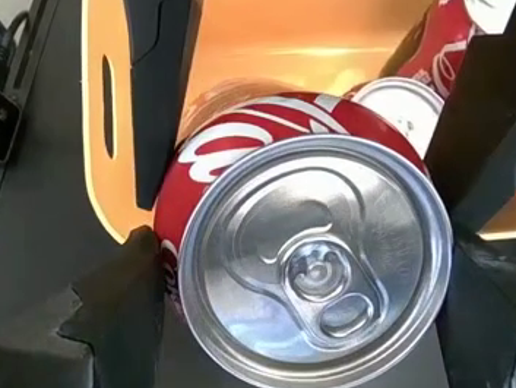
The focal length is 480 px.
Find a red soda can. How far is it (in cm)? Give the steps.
Position in the image: (301, 223)
Edge pixels: (235, 105), (370, 376)
Apparent size = sqrt((370 - 235)**2 + (376 - 105)**2) = 303 px
True size ~ 5.8 cm
Depth = focal length * true size / apparent size = 480 * 5.8 / 303 = 9.2 cm
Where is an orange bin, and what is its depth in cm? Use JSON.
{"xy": [304, 28], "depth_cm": 34.3}
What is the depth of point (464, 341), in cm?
7.3
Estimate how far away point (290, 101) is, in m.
0.097
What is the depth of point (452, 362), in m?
0.076
